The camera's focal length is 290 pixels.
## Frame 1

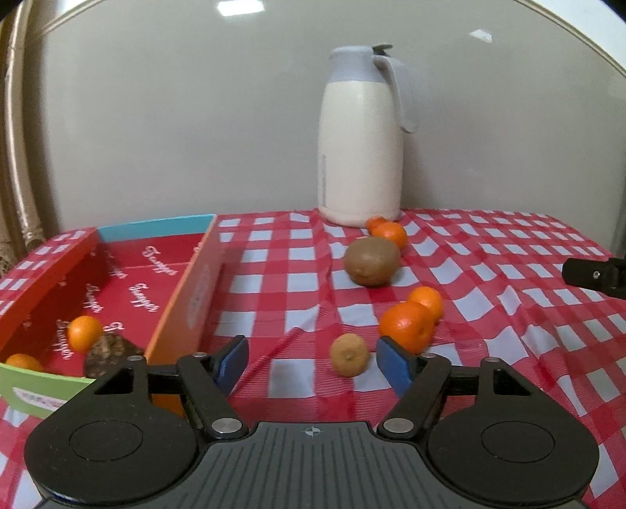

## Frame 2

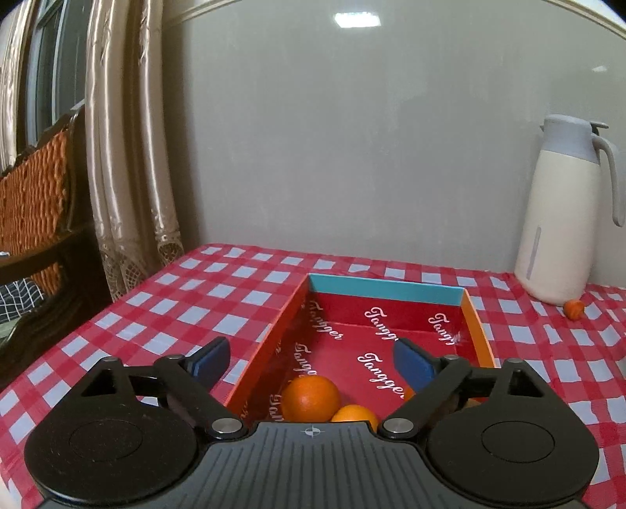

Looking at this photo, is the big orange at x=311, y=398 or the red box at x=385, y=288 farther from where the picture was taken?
The red box, by depth.
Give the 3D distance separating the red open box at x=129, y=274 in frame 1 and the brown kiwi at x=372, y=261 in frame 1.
About 0.277 m apart.
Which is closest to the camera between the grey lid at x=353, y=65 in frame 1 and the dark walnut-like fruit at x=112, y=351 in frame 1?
Should be the dark walnut-like fruit.
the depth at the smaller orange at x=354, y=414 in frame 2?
Its depth is about 0.176 m.
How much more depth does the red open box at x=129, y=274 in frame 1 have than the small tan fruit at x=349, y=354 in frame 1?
by 0.128 m
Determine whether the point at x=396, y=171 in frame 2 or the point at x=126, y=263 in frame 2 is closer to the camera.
Pretty sure it's the point at x=396, y=171 in frame 2.
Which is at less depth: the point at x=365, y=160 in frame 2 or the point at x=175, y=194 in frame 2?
That would be the point at x=365, y=160 in frame 2.
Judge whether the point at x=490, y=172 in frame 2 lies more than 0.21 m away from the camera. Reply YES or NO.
YES
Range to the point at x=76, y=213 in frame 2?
Looks like 0.556 m.
